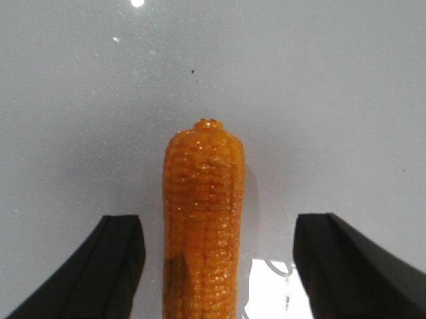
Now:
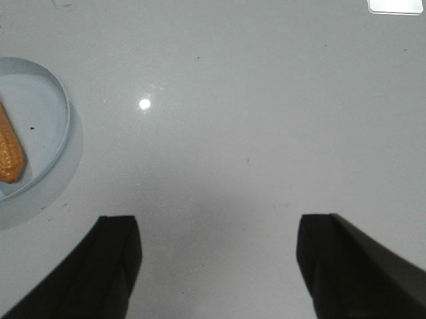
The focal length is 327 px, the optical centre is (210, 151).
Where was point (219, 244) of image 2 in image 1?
out of view
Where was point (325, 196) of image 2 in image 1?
out of view
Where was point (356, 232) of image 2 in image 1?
on the gripper
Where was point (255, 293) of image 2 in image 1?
out of view
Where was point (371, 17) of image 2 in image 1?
out of view
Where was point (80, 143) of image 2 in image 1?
out of view
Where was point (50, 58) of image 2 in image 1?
out of view
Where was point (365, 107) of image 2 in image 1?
out of view
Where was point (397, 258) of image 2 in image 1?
on the gripper
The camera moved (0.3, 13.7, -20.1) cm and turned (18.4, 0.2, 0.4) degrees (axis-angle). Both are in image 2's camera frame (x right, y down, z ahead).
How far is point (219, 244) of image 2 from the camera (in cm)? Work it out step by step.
Match in image 1: out of view, so can't triangulate
Estimated depth ≈ 33.1 cm
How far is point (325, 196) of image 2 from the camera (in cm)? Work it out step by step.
Match in image 1: out of view, so can't triangulate
Estimated depth ≈ 34.7 cm
